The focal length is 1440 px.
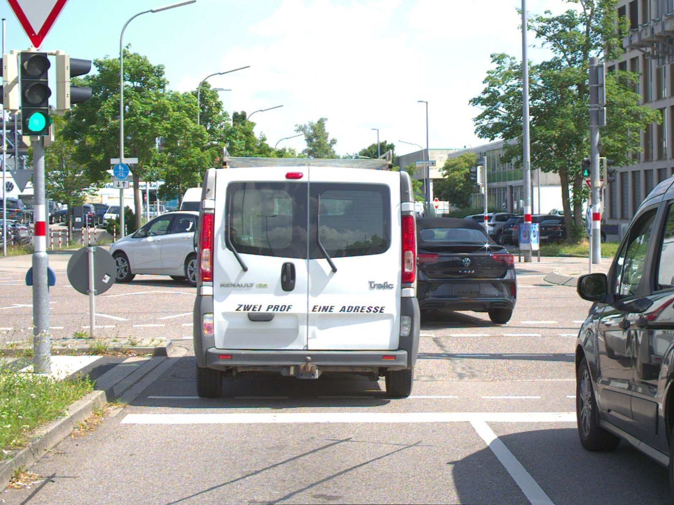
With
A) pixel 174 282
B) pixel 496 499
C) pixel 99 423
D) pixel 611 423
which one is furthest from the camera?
pixel 174 282

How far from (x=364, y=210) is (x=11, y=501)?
6312mm

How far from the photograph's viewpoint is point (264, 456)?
364 inches

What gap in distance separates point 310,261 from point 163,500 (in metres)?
3.65

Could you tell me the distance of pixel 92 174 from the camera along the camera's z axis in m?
67.0

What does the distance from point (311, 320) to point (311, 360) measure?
1.03 feet

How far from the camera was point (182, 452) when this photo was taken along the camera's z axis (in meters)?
9.55

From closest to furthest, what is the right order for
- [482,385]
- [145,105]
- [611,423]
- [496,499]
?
[496,499]
[611,423]
[482,385]
[145,105]

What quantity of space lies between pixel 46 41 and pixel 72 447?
5703 mm

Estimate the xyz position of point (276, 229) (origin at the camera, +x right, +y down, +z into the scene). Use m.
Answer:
(-0.56, -0.21, 13.44)

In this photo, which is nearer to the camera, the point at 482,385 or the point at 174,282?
the point at 482,385

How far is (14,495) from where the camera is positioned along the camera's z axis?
793 centimetres

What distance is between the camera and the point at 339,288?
11.3 metres

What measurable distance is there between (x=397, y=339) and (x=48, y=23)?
5156 mm

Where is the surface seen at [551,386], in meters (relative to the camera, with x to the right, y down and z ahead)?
(1.99, 1.24, 13.39)

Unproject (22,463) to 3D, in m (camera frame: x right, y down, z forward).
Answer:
(-1.80, 1.21, 8.30)

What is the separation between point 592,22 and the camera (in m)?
58.8

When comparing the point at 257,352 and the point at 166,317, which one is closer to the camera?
the point at 257,352

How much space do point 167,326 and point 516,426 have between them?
10142 mm

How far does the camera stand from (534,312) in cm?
2245

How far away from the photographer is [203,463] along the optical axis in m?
8.94

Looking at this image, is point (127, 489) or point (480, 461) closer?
point (127, 489)

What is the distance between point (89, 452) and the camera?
9.45m
